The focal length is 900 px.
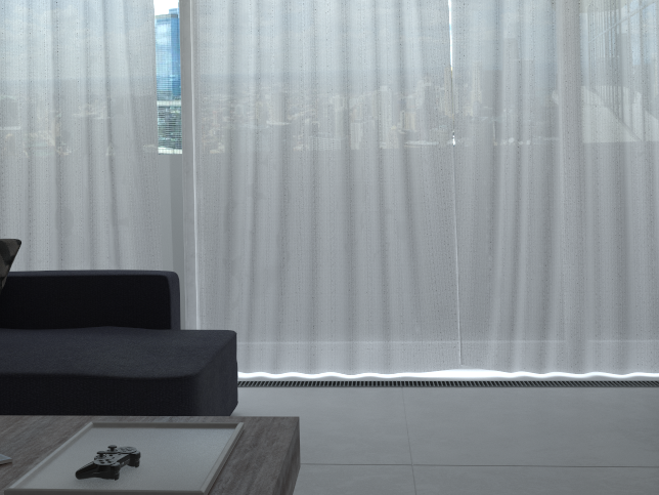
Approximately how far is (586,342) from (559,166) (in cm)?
74

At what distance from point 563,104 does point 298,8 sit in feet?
3.94

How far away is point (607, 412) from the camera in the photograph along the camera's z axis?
10.7ft

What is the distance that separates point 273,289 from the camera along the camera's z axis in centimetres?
394

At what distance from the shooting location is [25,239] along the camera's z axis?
159 inches

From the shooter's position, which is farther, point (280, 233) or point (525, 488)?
point (280, 233)

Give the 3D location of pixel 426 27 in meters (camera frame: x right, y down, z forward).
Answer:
(0.41, -0.94, 3.83)

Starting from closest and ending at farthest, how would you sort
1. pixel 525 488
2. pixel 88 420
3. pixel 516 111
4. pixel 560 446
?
1. pixel 88 420
2. pixel 525 488
3. pixel 560 446
4. pixel 516 111

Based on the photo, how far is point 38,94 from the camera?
4.00 metres

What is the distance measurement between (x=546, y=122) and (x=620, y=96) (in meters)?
0.31

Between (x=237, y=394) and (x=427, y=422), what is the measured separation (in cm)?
68

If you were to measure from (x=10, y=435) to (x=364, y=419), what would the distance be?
5.48 ft

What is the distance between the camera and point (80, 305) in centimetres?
337

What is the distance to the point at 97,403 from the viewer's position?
2522mm

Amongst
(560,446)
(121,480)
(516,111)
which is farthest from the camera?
(516,111)

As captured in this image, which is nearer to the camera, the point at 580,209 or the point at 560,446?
the point at 560,446

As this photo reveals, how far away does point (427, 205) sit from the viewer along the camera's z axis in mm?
3900

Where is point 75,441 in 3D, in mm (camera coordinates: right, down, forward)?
(-460, 349, 1641)

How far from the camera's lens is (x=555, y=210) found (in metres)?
3.83

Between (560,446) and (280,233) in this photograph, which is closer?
(560,446)

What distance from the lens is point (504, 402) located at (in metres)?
3.44

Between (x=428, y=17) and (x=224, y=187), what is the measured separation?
1139 millimetres

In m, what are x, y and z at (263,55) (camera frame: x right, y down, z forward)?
(-0.29, -0.83, 3.88)
